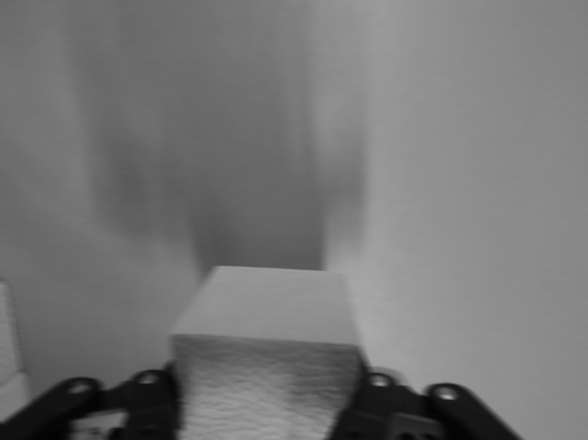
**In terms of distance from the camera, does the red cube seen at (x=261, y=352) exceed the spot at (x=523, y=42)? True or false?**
false

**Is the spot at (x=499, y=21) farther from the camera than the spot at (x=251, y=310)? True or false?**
true

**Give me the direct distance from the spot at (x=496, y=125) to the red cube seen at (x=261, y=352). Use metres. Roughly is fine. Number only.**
0.17

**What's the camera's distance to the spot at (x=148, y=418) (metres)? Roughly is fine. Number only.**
0.09

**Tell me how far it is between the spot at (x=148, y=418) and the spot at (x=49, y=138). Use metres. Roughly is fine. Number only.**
0.16

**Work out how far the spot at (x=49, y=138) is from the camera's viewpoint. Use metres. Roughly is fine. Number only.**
0.18

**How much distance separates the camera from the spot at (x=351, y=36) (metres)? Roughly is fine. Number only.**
0.17

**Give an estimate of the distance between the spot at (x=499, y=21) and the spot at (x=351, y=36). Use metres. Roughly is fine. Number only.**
0.07

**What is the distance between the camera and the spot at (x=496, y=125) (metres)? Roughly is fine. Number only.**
0.18

